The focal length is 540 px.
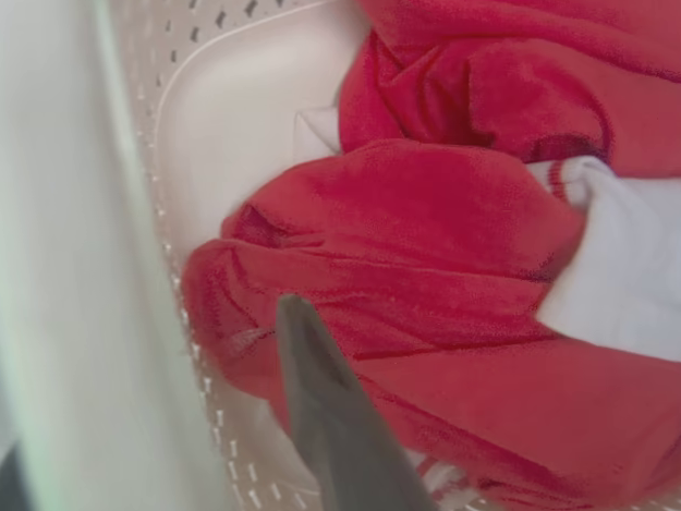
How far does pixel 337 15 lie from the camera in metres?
0.272

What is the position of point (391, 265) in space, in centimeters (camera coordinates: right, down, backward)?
(1.6, 0.3, -19.0)

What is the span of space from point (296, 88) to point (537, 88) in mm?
116

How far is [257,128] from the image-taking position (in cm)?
26.3

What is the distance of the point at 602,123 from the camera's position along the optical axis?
0.201 m

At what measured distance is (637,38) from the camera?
0.212 m

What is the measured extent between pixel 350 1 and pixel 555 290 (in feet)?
0.557

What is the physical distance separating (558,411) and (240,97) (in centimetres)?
19.0

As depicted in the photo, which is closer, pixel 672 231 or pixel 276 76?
pixel 672 231

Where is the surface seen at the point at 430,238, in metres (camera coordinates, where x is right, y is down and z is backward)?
(0.030, -0.006, -0.195)

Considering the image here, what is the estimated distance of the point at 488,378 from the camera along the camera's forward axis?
0.186 m

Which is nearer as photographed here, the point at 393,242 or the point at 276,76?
the point at 393,242

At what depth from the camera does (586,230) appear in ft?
0.617

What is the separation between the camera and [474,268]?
0.629 ft

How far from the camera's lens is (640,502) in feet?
0.731

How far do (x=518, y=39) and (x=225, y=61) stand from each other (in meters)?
0.126

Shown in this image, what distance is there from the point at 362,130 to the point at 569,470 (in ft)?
0.482

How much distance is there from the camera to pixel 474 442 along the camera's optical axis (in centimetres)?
19.1

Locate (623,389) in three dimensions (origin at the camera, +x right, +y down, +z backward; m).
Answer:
(0.092, 0.045, -0.196)

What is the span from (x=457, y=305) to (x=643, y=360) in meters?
0.064
